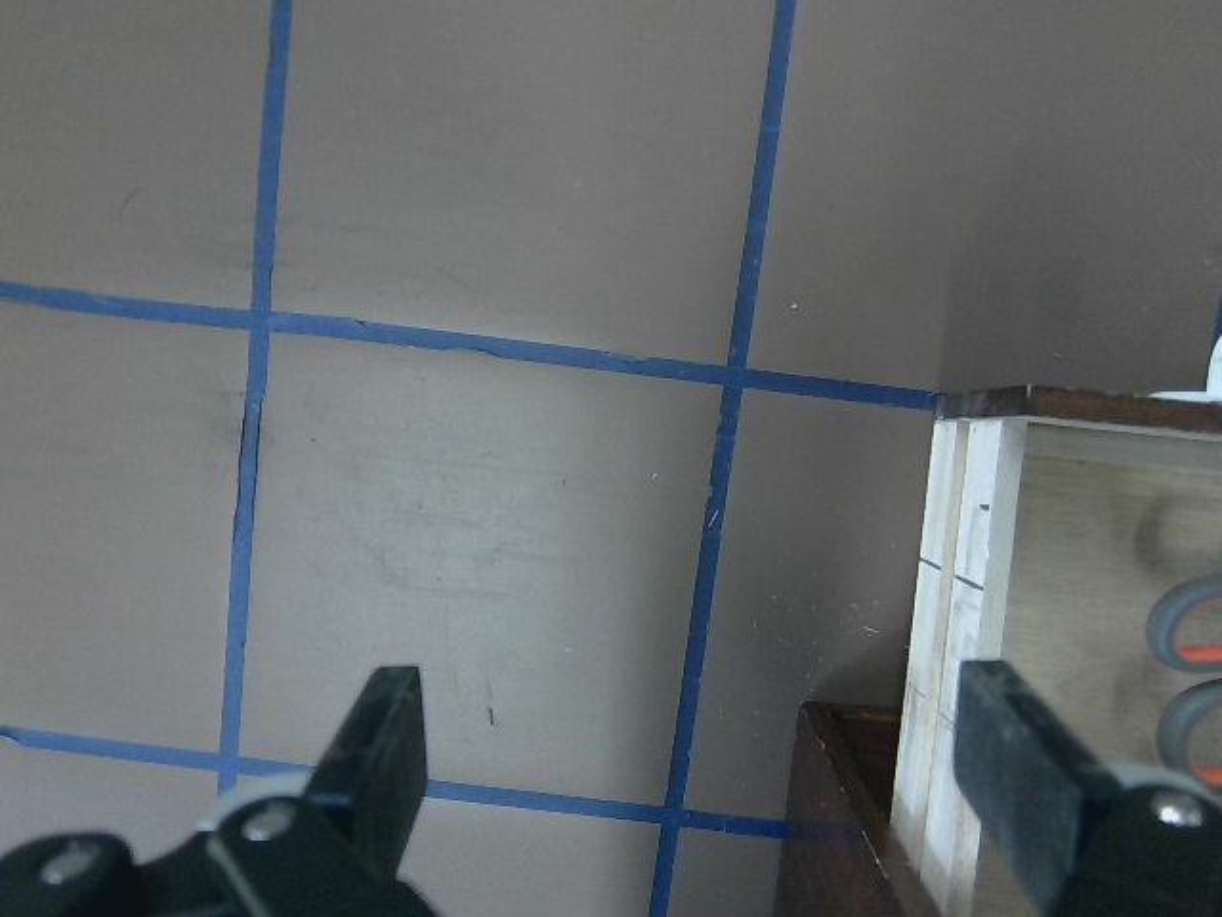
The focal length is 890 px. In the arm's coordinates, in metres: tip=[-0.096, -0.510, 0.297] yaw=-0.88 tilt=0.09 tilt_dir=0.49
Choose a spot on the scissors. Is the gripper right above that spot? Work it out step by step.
Scissors: pixel (1173, 612)
Going straight down, the gripper lands at: (652, 464)
Offset right in the picture ≈ 0.191 m
Offset up in the picture ≈ -0.044 m
Picture right, in the arm's axes = (cos(yaw), sin(yaw)) = (cos(-0.88), sin(-0.88)) = (0.637, -0.771)
Picture up, in the arm's axes = (-sin(yaw), cos(yaw)) = (0.771, 0.637)
Move = offset right * picture right + offset up * picture up = 0.191 * (0.637, -0.771) + (-0.044) * (0.771, 0.637) = (0.088, -0.175) m
Goal = tip + move = (-0.096, -0.510) + (0.088, -0.175) = (-0.008, -0.685) m
Length of the move = sqrt(0.088^2 + (-0.175)^2) = 0.196 m
Lined up (within 0.02 m)? 0.196 >= 0.02, so no
